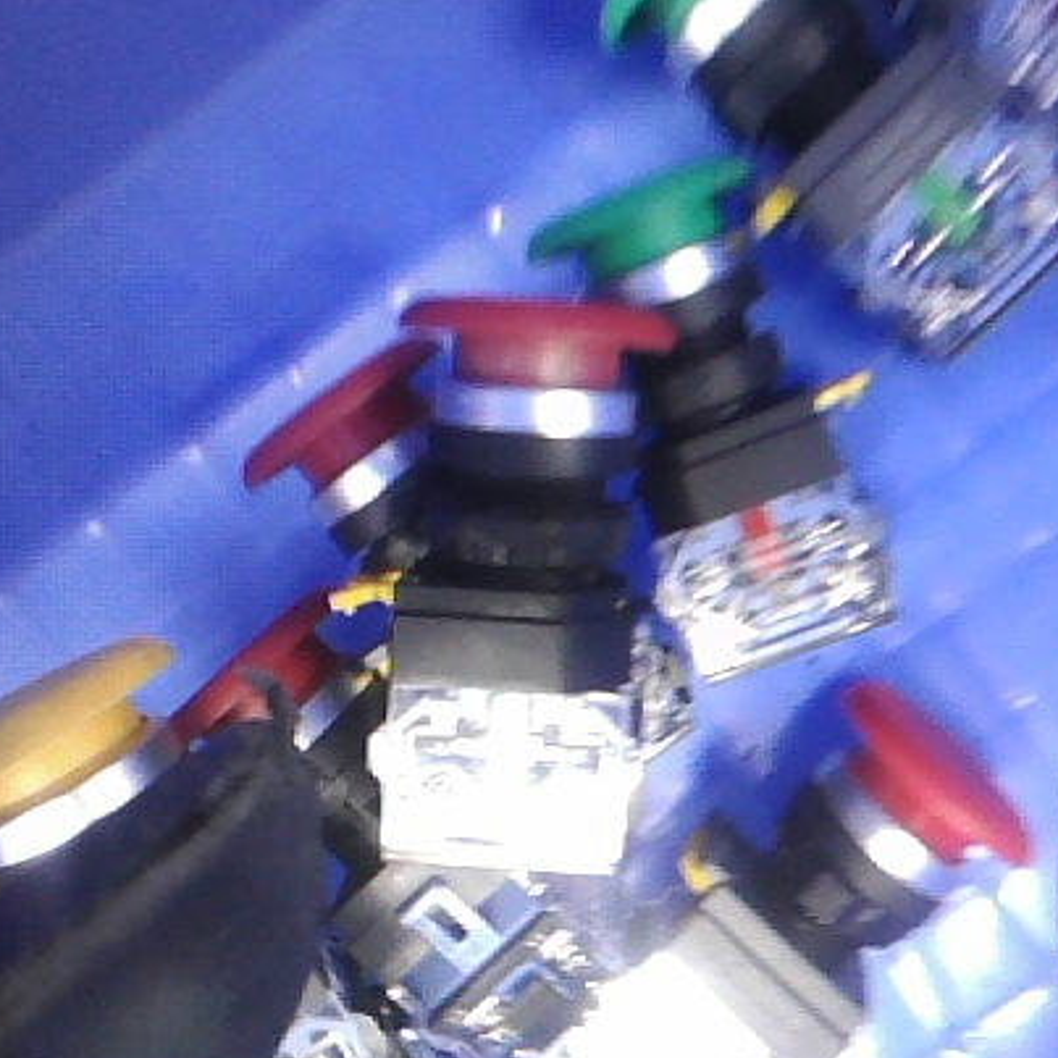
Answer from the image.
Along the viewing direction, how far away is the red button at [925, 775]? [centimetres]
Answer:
19.4
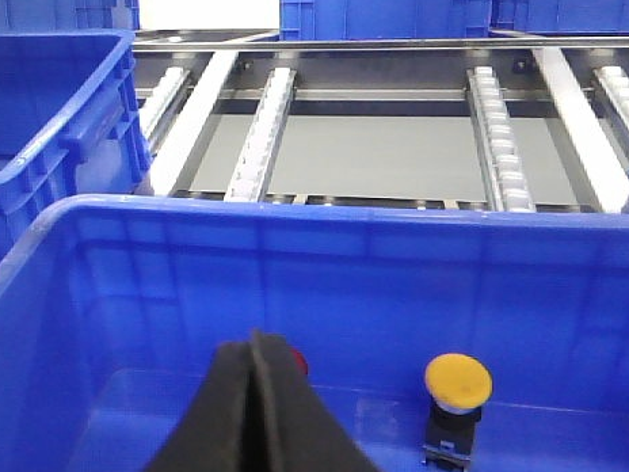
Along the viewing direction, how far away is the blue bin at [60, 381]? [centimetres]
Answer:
45.3
